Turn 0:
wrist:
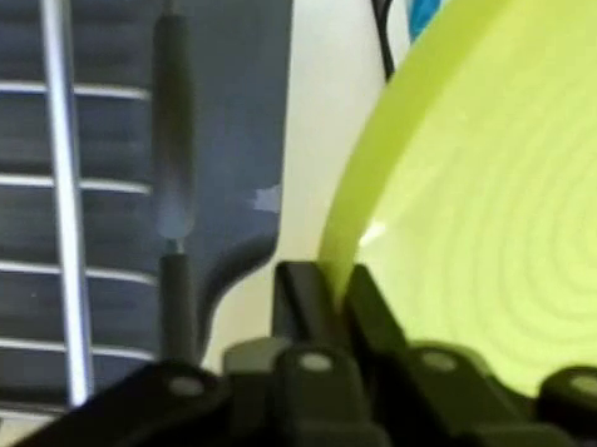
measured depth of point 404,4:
0.469 meters.
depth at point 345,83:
0.488 meters.
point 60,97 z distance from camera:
0.252 meters.
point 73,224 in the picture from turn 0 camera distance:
0.268 meters.
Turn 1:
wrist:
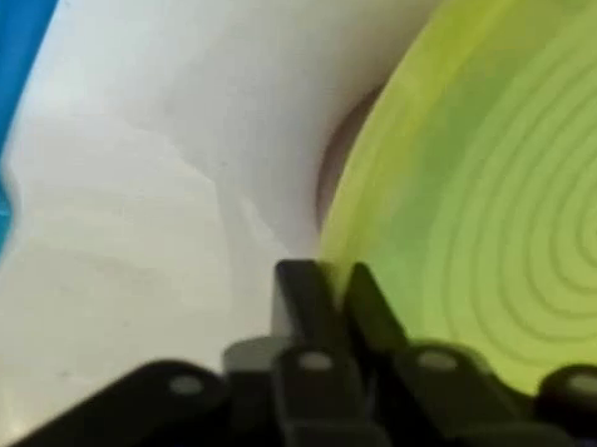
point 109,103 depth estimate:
0.311 meters.
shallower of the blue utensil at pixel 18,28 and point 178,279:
The blue utensil at pixel 18,28.
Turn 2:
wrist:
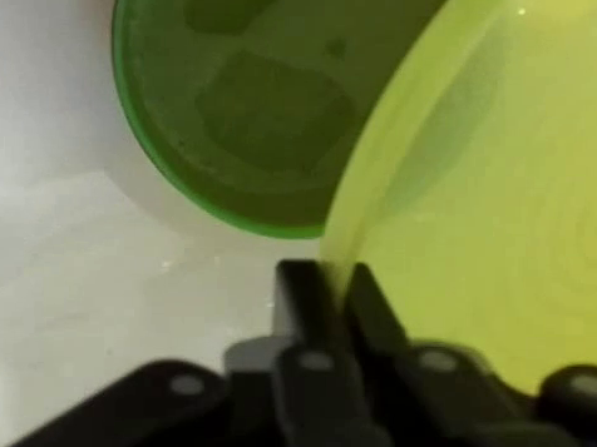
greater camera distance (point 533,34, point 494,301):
Point 494,301.
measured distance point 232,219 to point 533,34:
0.125 meters.
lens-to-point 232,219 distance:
0.279 meters.
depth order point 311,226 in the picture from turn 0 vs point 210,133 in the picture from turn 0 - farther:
Point 311,226 in the picture from turn 0.
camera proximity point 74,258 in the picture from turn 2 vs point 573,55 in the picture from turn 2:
Point 573,55 in the picture from turn 2.
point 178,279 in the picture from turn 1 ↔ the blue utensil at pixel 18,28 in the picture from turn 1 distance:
0.110 meters.
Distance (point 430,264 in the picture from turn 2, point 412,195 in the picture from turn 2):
0.019 meters.
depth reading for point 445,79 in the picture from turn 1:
0.152 meters.
